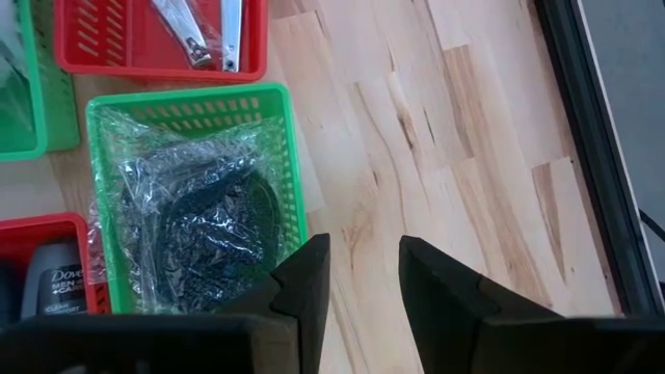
Tell me how far into the scene the point at (469, 188) sits, measured from the camera. Answer in a sentence.
The camera sees the point at (469, 188) at a depth of 282 mm.
Estimate the camera's range to the point at (243, 189). Answer in a sentence.
The point at (243, 189) appears at a camera distance of 205 mm.
Of the point at (555, 127) and the point at (153, 71), which one is farther from the camera? Answer in a sentence.
Out of the point at (153, 71) and the point at (555, 127), the one further from the camera is the point at (555, 127).
How far is the point at (595, 134) from the point at (469, 188)? Answer in a sentence.
distance from the point at (595, 134) to the point at (469, 188) is roughly 118 mm
